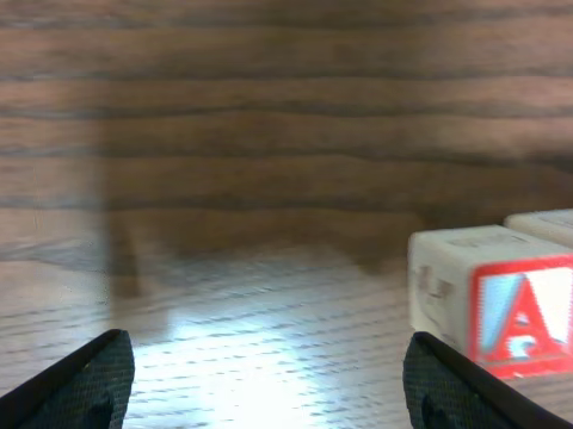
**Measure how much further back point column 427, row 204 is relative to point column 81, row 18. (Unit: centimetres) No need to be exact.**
Point column 427, row 204 is 2 centimetres farther back.

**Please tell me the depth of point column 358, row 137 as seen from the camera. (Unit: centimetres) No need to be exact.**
Approximately 11 centimetres.

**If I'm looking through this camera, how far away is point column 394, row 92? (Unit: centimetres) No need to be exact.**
Looks like 11 centimetres.

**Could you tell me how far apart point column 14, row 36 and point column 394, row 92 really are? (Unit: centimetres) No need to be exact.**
The distance is about 10 centimetres.

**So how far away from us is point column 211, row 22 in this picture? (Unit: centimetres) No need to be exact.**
I'd say 10 centimetres.

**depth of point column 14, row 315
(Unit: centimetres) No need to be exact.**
I'd estimate 11 centimetres.

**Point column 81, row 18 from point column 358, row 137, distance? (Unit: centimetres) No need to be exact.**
Roughly 8 centimetres.

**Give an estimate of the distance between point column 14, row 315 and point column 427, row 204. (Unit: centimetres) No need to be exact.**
They're about 12 centimetres apart.

